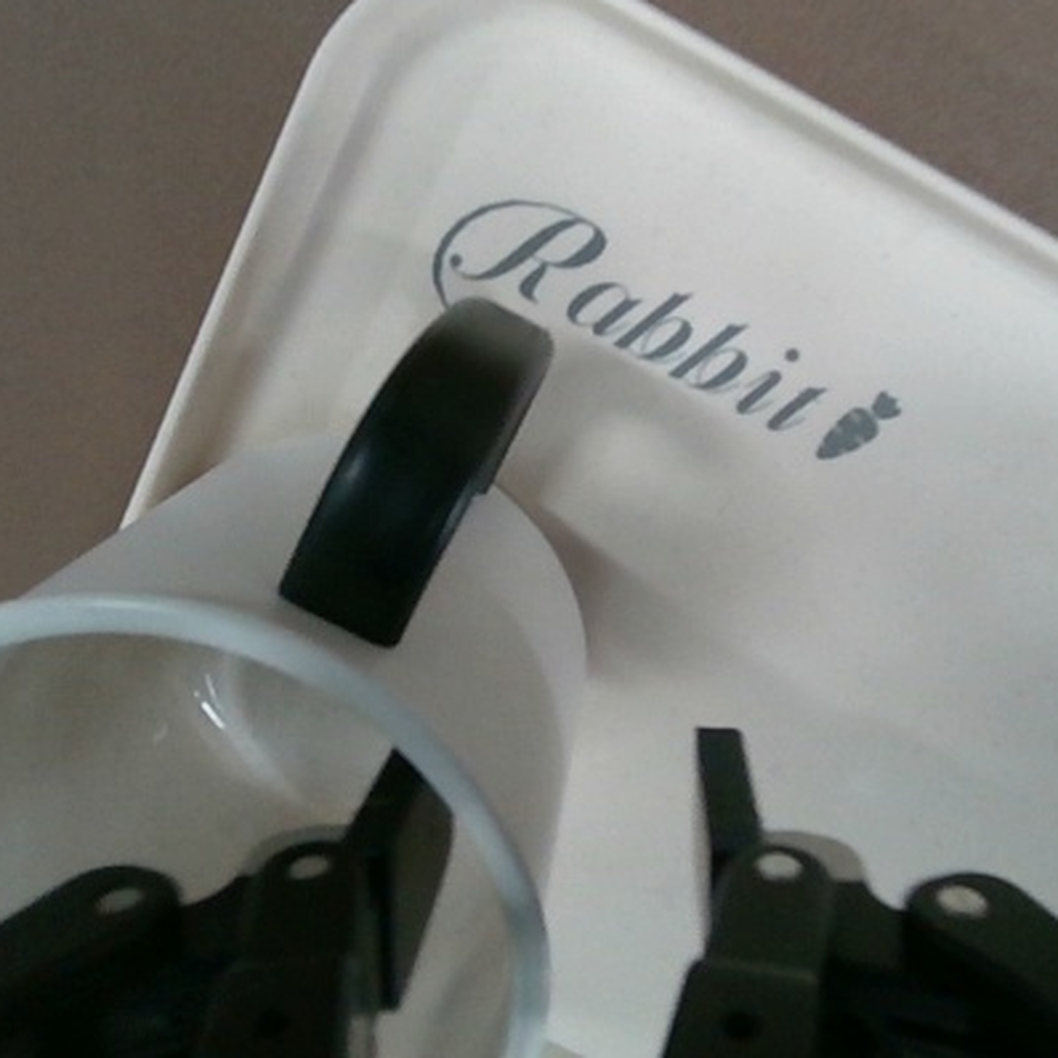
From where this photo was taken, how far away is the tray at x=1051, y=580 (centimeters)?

19.2cm, roughly.

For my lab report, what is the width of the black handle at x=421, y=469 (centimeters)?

That'd be about 1.6cm.

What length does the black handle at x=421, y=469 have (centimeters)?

I'd put the black handle at x=421, y=469 at 4.7cm.

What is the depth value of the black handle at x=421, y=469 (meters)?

The camera is 0.119m from the black handle at x=421, y=469.

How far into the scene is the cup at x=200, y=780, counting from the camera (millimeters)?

Approximately 204mm.

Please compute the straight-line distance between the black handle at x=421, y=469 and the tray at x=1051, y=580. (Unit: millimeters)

128mm or so.

